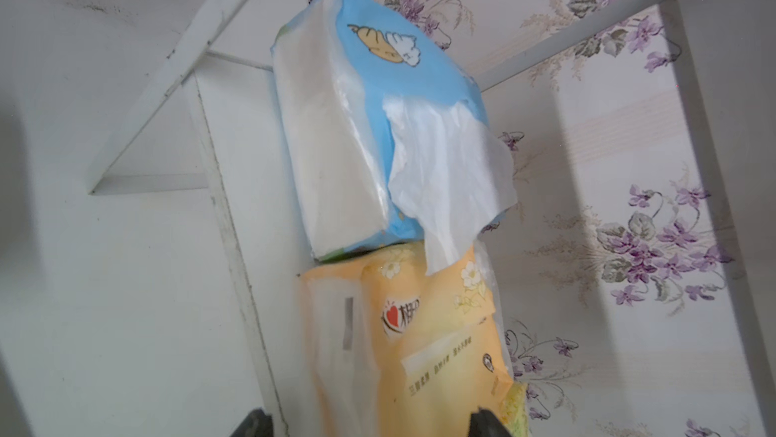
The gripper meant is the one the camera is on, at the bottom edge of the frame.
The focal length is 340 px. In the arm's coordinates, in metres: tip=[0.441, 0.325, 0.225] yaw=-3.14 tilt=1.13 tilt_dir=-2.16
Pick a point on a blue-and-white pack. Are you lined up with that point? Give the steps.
Blue-and-white pack: at (400, 160)
Where the gripper would land if it went straight down: (123, 400)
Offset right in the image ≈ 0.010 m
Offset up in the image ≈ 0.085 m
Image right, in the arm's axes = (cos(yaw), sin(yaw)) = (cos(-3.14), sin(-3.14)) = (-1.000, -0.002)
Image up, in the arm's axes = (-sin(yaw), cos(yaw)) = (0.002, -1.000)
Move = offset right · image right + offset up · image up = 0.010 · (-1.000, -0.002) + 0.085 · (0.002, -1.000) = (-0.010, -0.085) m
New position = tip + move = (0.441, 0.325) + (-0.010, -0.085) = (0.431, 0.240) m
Length of the move = √((-0.010)² + (-0.085)²) = 0.086 m
Lined up (within 0.02 m)? 0.086 ≥ 0.02, so no
